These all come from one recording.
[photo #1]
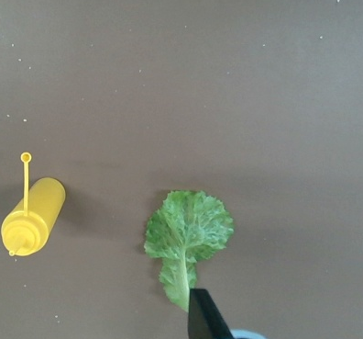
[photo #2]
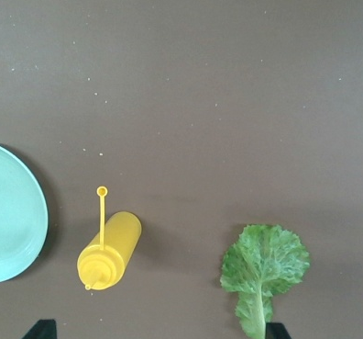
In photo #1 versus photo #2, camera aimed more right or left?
Right.
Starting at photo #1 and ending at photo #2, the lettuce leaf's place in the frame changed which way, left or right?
Right.
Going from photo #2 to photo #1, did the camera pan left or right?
Right.
